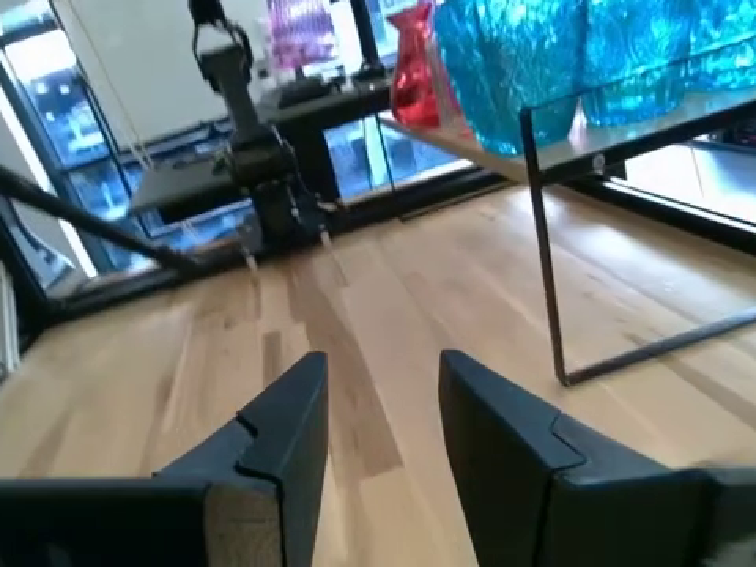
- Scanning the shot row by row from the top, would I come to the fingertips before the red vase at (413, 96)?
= No.
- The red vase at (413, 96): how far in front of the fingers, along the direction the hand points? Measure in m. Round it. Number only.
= 0.41
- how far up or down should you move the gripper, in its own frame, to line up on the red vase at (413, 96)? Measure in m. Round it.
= up by 0.05
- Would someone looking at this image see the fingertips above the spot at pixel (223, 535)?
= Yes.
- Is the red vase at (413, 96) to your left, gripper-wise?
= No.
